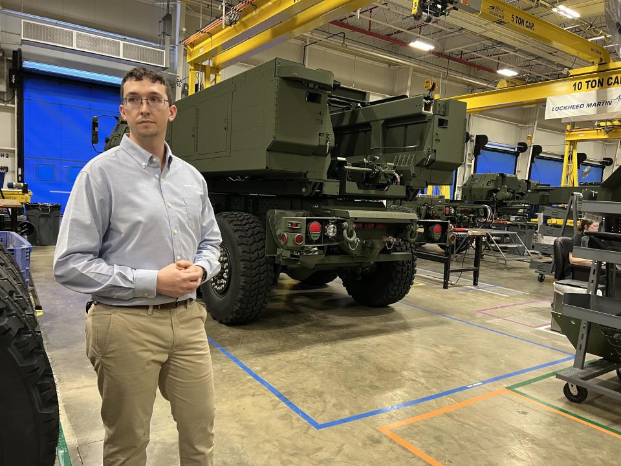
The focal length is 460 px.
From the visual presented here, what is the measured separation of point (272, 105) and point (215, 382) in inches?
93.0

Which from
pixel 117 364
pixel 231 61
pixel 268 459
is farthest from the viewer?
pixel 231 61

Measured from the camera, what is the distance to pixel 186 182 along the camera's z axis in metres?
1.81

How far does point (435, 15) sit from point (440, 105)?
2.01 metres

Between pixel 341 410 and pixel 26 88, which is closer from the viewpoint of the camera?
pixel 341 410

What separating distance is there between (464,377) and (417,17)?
4853 mm

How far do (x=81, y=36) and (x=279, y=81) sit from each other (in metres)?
8.17

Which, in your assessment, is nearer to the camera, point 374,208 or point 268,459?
point 268,459

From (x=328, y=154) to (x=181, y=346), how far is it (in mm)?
3133

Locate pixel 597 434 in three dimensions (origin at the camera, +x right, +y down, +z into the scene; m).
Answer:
(1.88, 1.32, 2.98)

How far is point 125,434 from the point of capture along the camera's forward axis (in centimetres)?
161

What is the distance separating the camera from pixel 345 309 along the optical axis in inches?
226

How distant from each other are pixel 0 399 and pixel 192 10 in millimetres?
13619

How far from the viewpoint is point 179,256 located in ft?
5.54

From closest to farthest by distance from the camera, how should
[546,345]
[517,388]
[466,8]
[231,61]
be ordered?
[517,388], [546,345], [466,8], [231,61]

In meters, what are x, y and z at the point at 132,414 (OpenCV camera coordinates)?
(-0.63, 0.64, 1.60)

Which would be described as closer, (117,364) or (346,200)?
(117,364)

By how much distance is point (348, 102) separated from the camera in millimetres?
5996

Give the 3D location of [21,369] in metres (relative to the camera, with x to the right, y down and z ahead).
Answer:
(-0.87, 0.41, 1.36)

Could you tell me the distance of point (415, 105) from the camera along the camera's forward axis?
5098mm

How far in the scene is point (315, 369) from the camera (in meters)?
3.74

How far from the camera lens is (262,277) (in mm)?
4539

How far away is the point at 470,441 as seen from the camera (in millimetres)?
2783
